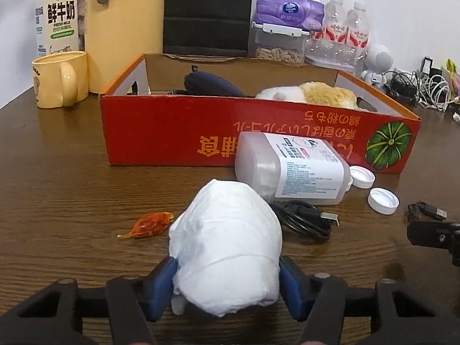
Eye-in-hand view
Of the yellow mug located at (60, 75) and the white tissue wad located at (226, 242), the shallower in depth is the white tissue wad.
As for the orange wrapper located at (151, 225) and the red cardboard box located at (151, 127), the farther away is the red cardboard box.
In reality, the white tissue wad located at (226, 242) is 5.5 cm wide.
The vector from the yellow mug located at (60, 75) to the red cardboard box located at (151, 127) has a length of 24.9 cm.
